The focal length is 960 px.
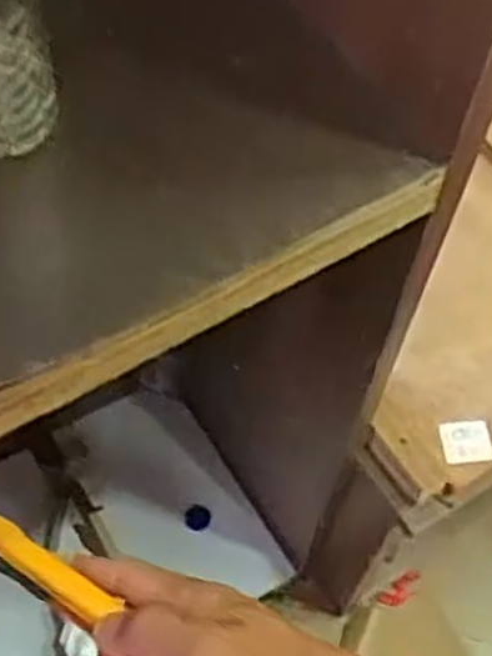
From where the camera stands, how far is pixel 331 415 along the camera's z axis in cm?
103.0

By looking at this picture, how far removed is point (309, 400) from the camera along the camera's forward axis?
1024mm

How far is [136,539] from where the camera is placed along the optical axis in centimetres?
124.0

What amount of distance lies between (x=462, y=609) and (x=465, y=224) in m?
0.563

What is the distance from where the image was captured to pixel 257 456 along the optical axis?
1.108 metres

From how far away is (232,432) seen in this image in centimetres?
108.9

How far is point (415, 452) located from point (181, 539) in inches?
17.57

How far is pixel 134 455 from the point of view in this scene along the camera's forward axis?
1239mm

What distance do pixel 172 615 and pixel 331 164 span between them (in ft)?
0.902

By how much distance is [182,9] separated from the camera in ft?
2.411

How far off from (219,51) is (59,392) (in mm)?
376

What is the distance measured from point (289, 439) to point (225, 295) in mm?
574

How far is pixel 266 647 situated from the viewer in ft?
1.143

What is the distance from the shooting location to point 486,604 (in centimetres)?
131.3

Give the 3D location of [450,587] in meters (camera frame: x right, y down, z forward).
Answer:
(0.282, 0.361, 1.302)

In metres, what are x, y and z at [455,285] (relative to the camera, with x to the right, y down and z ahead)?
(0.220, -0.042, 1.022)

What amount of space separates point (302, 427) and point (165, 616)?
26.64 inches

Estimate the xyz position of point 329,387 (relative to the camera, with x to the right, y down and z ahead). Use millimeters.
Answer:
(87, 65, 1009)
